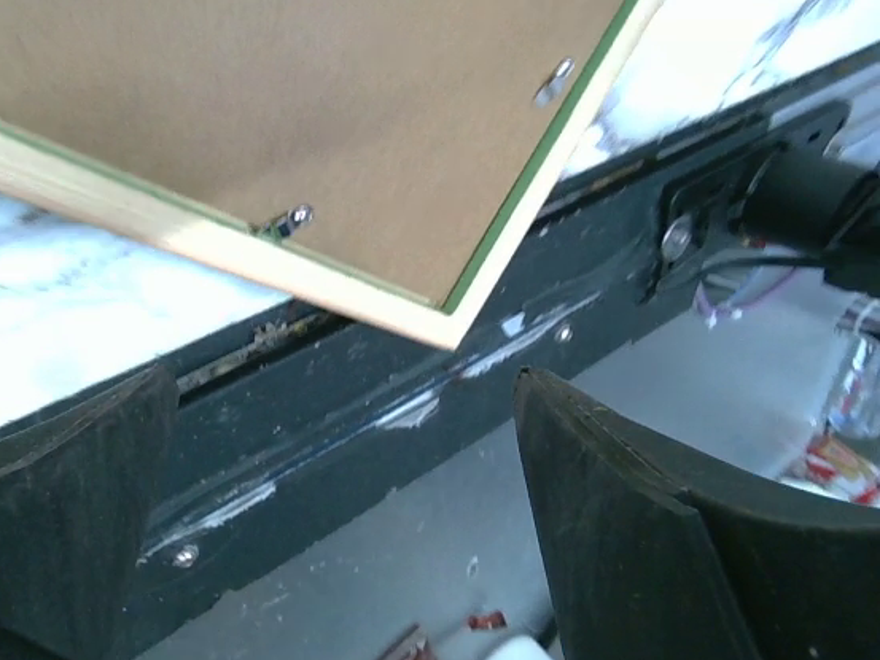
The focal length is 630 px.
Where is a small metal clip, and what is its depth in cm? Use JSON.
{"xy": [292, 220], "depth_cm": 22.8}
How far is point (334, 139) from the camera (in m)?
0.23
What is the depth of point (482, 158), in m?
0.27
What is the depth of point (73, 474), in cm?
9.7
